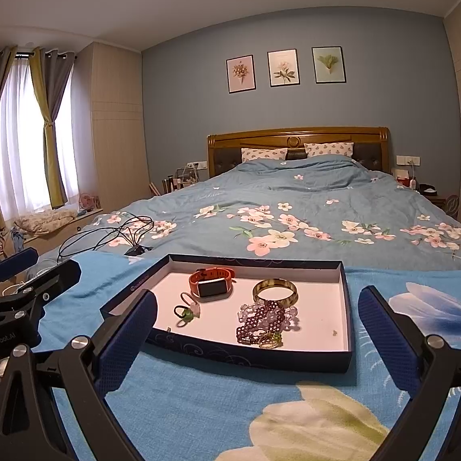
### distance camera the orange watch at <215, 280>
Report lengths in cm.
34.2 cm

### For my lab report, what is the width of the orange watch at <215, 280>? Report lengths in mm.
63 mm

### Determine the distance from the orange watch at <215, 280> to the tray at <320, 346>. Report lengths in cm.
17.2 cm

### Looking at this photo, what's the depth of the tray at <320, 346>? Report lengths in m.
0.237 m

